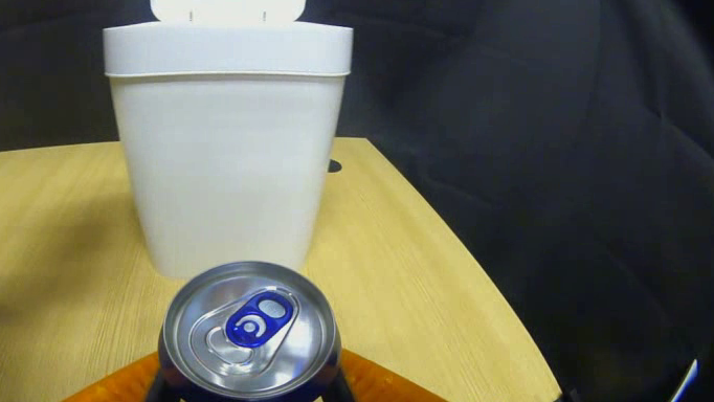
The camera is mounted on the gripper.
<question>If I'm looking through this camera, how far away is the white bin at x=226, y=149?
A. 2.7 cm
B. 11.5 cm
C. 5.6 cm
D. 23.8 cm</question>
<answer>D</answer>
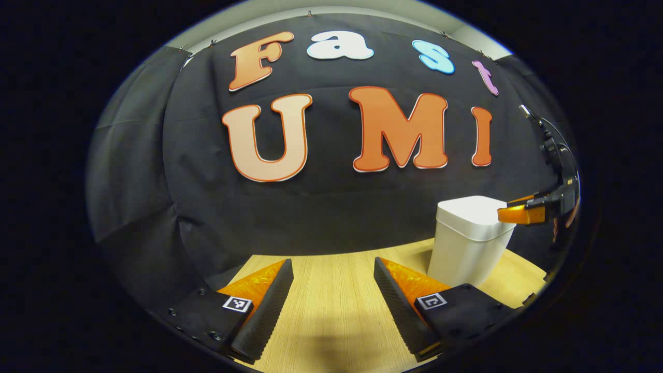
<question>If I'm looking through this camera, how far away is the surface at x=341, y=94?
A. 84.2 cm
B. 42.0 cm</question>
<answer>B</answer>
